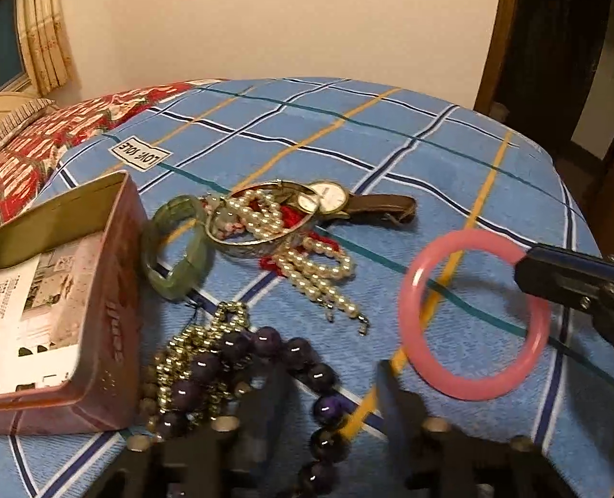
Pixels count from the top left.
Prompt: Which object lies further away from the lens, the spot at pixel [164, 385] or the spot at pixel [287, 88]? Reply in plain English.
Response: The spot at pixel [287, 88] is deeper.

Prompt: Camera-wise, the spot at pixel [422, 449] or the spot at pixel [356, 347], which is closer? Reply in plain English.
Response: That's the spot at pixel [422, 449].

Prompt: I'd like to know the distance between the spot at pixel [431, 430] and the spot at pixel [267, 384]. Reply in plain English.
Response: The distance is about 5.9 cm.

